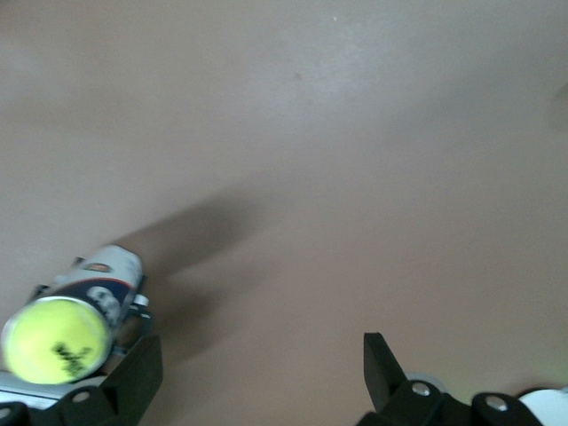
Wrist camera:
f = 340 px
Which is the more distant of pixel 106,367 and pixel 104,399?
pixel 106,367
If I'm looking through this camera, how far away is the can near 111,275? Report lengths in mm. A rough figure will do.
371
what depth is pixel 161,295 at
Report lengths in mm. A rough figure will do.
505
How far does pixel 104,399 sit from the can near 111,275? Report lengths in mm. A rough figure will do.
302
